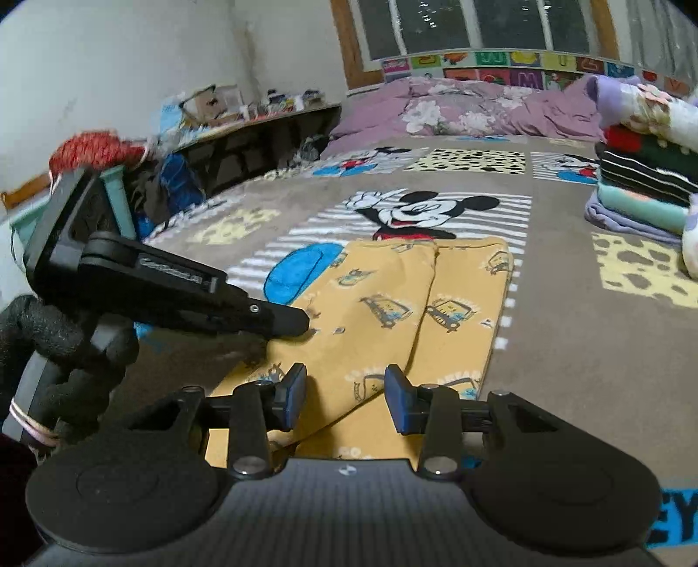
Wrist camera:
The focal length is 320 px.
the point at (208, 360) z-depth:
22.6cm.
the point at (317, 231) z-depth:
41.3cm.
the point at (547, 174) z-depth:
50.8cm.
